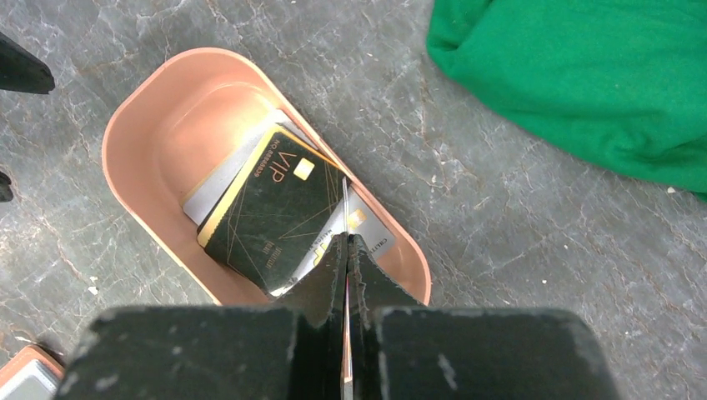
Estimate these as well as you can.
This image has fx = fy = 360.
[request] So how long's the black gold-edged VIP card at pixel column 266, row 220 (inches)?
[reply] I make the black gold-edged VIP card at pixel column 266, row 220 about 3.3 in.
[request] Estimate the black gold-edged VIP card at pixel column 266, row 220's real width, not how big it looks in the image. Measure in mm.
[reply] roughly 59 mm
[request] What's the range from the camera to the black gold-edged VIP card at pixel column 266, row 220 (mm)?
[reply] I'd say 213 mm.
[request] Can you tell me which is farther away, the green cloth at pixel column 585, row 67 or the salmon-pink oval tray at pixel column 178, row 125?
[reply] That's the salmon-pink oval tray.
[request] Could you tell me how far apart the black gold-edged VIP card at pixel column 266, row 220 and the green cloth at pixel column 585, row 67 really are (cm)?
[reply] My estimate is 19.1 cm.
